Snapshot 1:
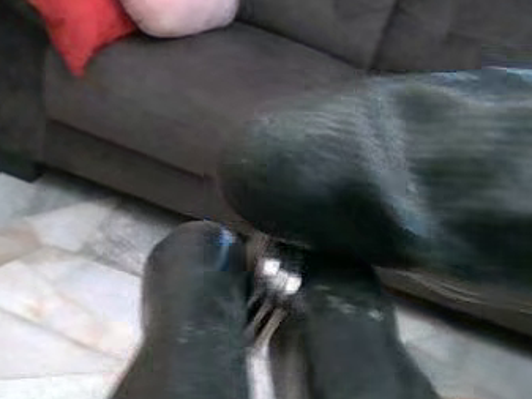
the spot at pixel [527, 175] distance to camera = 79 millimeters
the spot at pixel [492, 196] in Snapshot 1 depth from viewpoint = 80 millimeters
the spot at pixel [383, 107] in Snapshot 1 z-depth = 85 millimeters
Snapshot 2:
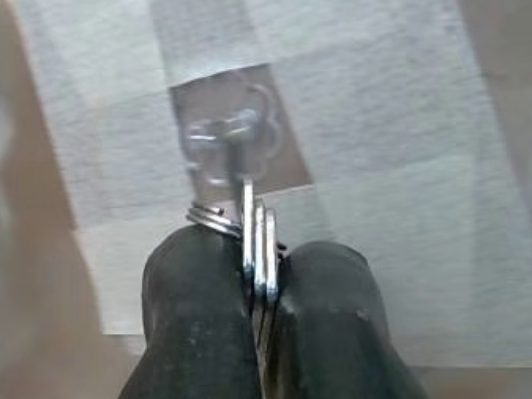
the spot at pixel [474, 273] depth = 124 millimeters
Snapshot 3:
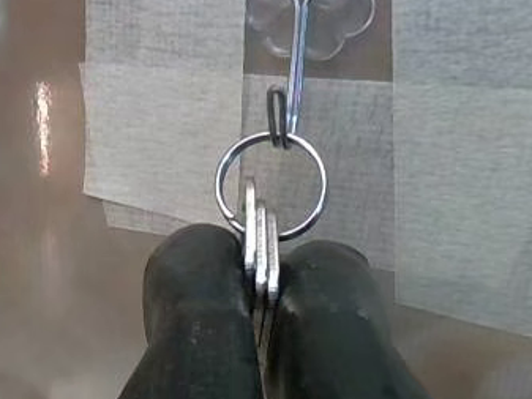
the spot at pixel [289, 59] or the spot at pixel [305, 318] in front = the spot at pixel [305, 318]
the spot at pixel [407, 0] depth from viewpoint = 110 millimeters
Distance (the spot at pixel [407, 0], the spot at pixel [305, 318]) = 60 millimeters
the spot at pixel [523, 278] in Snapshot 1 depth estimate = 83 millimeters
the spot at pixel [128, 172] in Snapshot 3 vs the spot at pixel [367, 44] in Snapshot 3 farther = the spot at pixel [128, 172] in Snapshot 3
